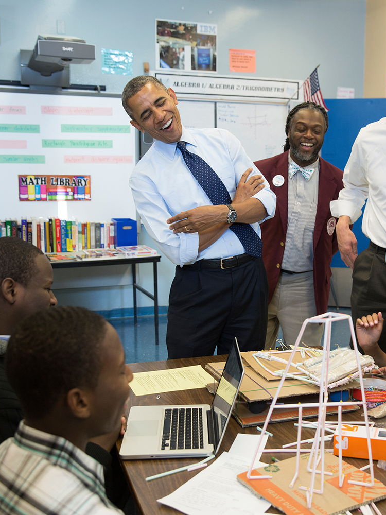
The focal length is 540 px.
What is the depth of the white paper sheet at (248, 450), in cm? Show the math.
Edges: (228, 452), (268, 435)
Actual size ~ 10.5 cm
Size in the image = sqrt((268 - 228)**2 + (452 - 435)**2) = 43 px
Distance = focal length * actual size / size in the image = 540 * 10.5 / 43 = 131.9 cm
